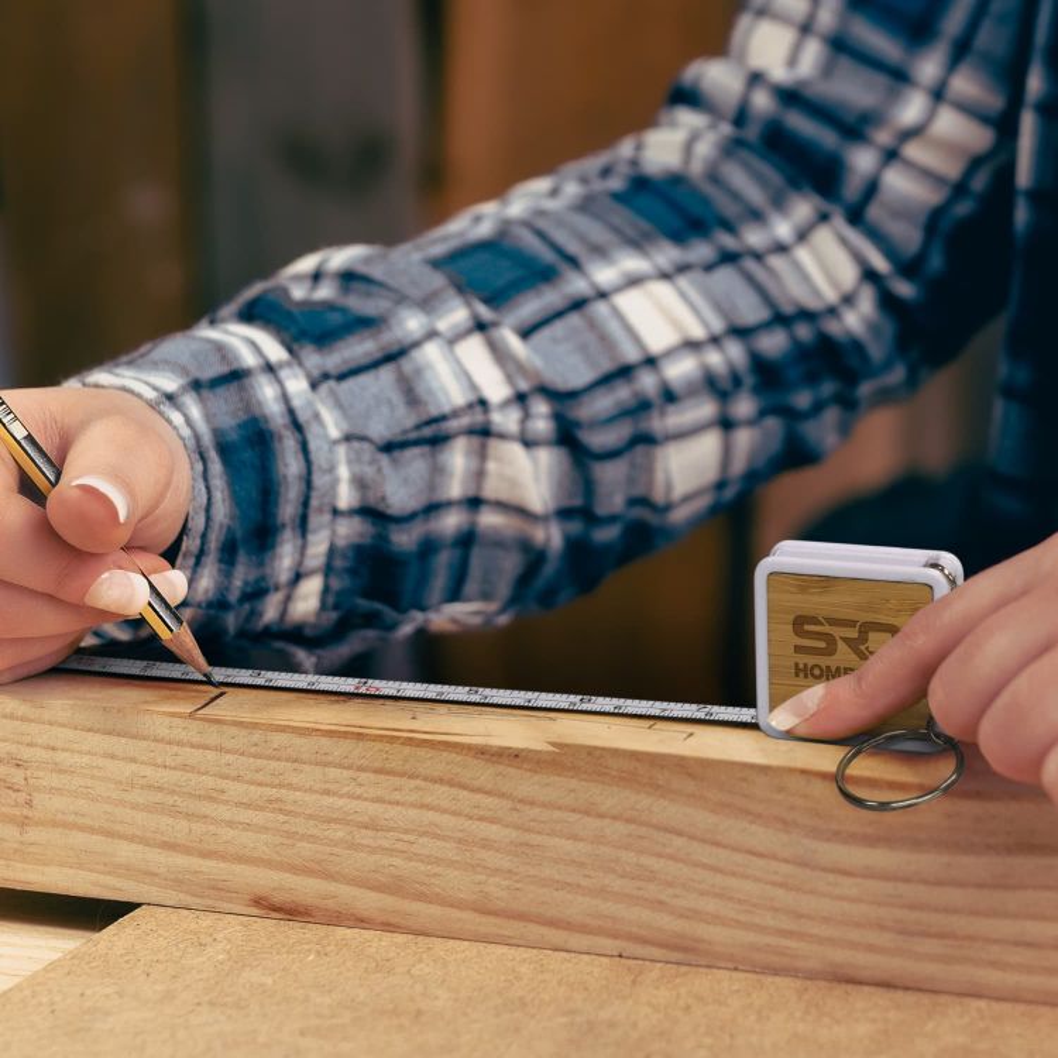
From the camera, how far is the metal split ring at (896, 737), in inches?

17.2 in

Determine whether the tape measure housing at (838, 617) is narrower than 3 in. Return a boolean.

True

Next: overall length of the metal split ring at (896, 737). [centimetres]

2.6 cm

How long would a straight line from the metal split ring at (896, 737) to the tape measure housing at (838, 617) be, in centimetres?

2.7 cm

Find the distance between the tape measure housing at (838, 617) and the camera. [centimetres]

43.9 cm

